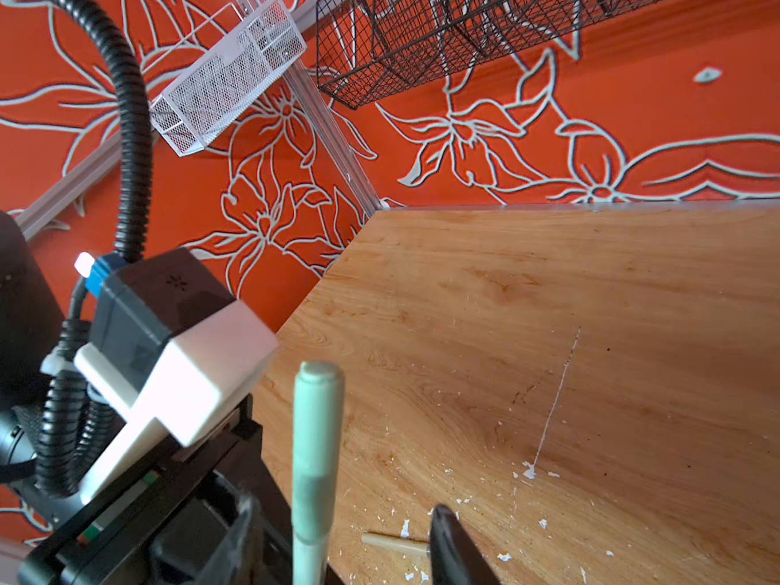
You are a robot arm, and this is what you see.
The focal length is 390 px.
side offset from the jaws to the matching pale mint pen cap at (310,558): 10 millimetres left
gripper line to the matching pale mint pen cap, vertical (wrist cam): 34 millimetres down
